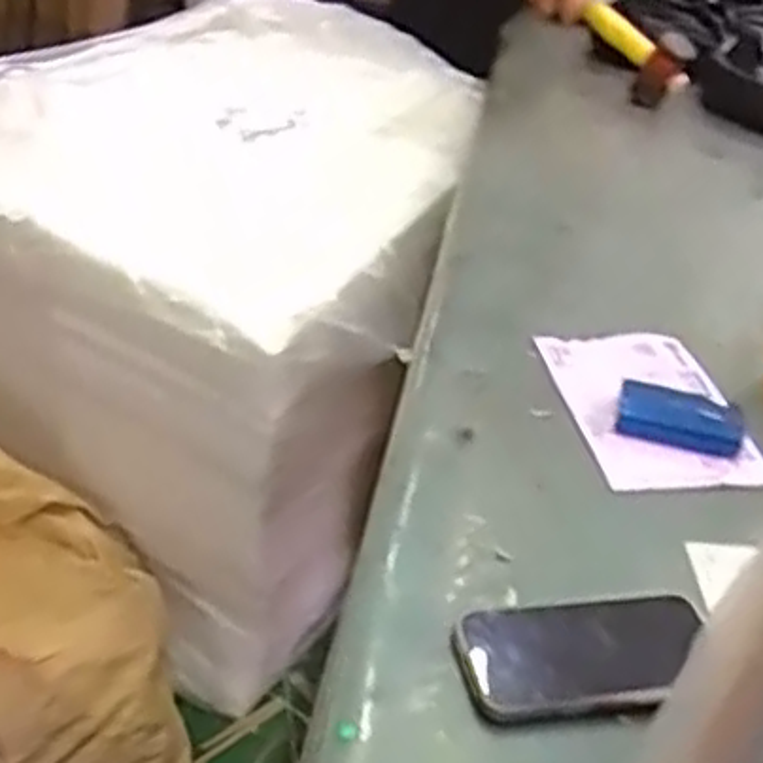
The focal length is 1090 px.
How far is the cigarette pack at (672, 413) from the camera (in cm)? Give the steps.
Edges: (617, 404), (745, 434)
True span across the line of sight ≈ 9.9 cm
Span in the image = √((745 − 617)² + (434 − 404)²) = 131 px
Depth = focal length × true span ÷ span in the image = 1090 × 9.9 ÷ 131 = 82.4 cm
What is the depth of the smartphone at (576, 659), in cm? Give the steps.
Edges: (454, 648), (701, 626)
True span across the line of sight ≈ 14.4 cm
Span in the image = √((701 − 454)² + (648 − 626)²) = 248 px
Depth = focal length × true span ÷ span in the image = 1090 × 14.4 ÷ 248 = 63.3 cm
